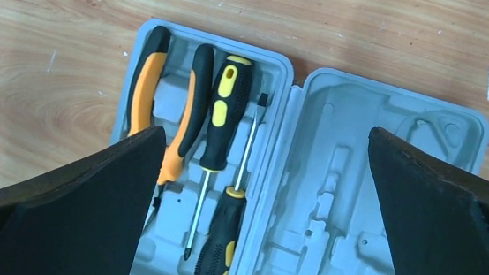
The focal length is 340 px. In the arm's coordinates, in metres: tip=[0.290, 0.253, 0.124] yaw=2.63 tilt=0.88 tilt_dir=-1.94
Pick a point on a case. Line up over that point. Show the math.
Case: pixel (312, 248)
Where the gripper would land: (292, 120)
Error right in the image ≈ 0.014 m
Error up in the image ≈ -0.090 m
Image right, in the arm's axes = (cos(yaw), sin(yaw)) = (cos(2.63), sin(2.63)) = (-0.872, 0.490)
Image up, in the arm's axes = (-sin(yaw), cos(yaw)) = (-0.490, -0.872)
Move = error right * image right + error up * image up = 0.014 * (-0.872, 0.490) + (-0.090) * (-0.490, -0.872) = (0.032, 0.085) m
New position = tip + move = (0.290, 0.253) + (0.032, 0.085) = (0.322, 0.338) m
Length of the move = sqrt(0.032^2 + 0.085^2) = 0.091 m
Lined up already (within 0.02 m)? 0.091 >= 0.02, so no
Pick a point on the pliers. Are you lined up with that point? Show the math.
Pliers: pixel (150, 66)
Where the gripper would land: (292, 120)
Error right in the image ≈ -0.099 m
Error up in the image ≈ 0.037 m
Image right, in the arm's axes = (cos(yaw), sin(yaw)) = (cos(2.63), sin(2.63)) = (-0.872, 0.490)
Image up, in the arm's axes = (-sin(yaw), cos(yaw)) = (-0.490, -0.872)
Move = error right * image right + error up * image up = -0.099 * (-0.872, 0.490) + 0.037 * (-0.490, -0.872) = (0.068, -0.081) m
New position = tip + move = (0.290, 0.253) + (0.068, -0.081) = (0.358, 0.172) m
Length of the move = sqrt(0.068^2 + (-0.081)^2) = 0.106 m
Lined up (within 0.02 m)? 0.106 >= 0.02, so no
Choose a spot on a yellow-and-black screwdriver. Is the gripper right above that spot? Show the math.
Yellow-and-black screwdriver: pixel (232, 85)
Where the gripper would land: (292, 120)
Error right in the image ≈ -0.040 m
Error up in the image ≈ 0.024 m
Image right, in the arm's axes = (cos(yaw), sin(yaw)) = (cos(2.63), sin(2.63)) = (-0.872, 0.490)
Image up, in the arm's axes = (-sin(yaw), cos(yaw)) = (-0.490, -0.872)
Move = error right * image right + error up * image up = -0.040 * (-0.872, 0.490) + 0.024 * (-0.490, -0.872) = (0.023, -0.041) m
New position = tip + move = (0.290, 0.253) + (0.023, -0.041) = (0.313, 0.212) m
Length of the move = sqrt(0.023^2 + (-0.041)^2) = 0.047 m
Lined up (within 0.02 m)? 0.047 >= 0.02, so no
